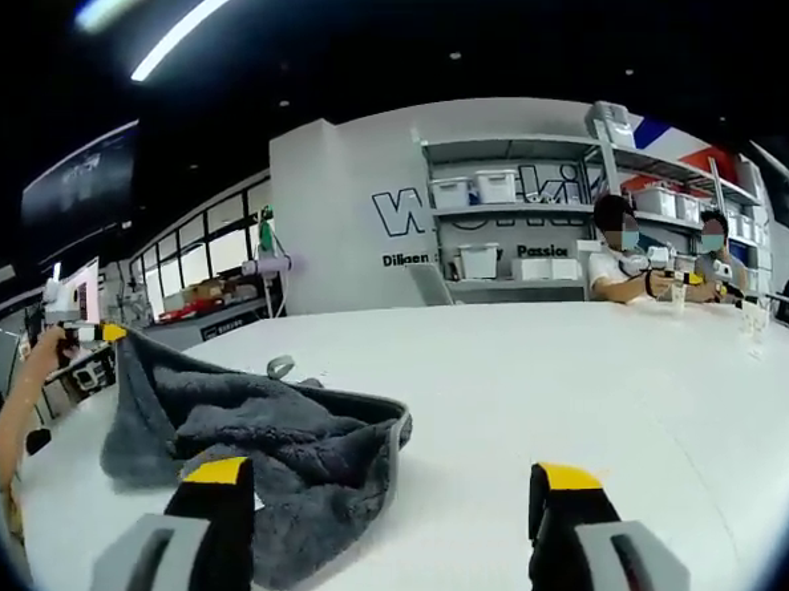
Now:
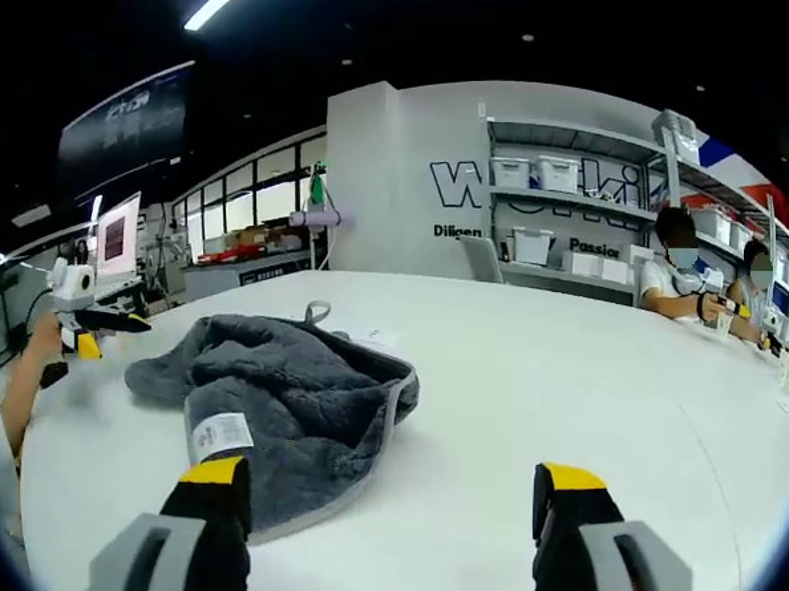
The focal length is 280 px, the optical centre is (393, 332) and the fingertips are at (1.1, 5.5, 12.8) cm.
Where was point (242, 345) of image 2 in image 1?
[221, 408]
